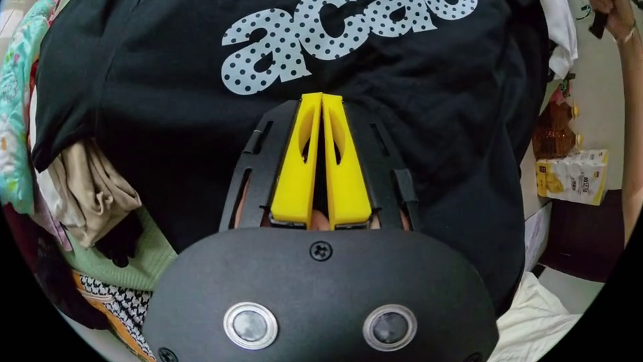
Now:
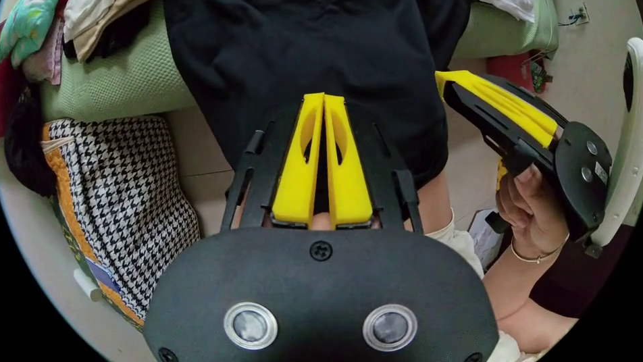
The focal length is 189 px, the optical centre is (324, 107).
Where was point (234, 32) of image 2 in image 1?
hidden
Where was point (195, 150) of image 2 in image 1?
hidden
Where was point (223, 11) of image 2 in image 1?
hidden
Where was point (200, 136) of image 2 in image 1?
hidden
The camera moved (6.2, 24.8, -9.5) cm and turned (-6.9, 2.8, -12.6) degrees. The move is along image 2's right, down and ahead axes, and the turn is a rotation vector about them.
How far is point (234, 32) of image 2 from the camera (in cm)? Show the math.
Match in image 1: hidden, so can't triangulate
Depth ≈ 26.7 cm
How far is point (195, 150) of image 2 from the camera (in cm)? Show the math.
Match in image 1: hidden, so can't triangulate
Depth ≈ 72.6 cm
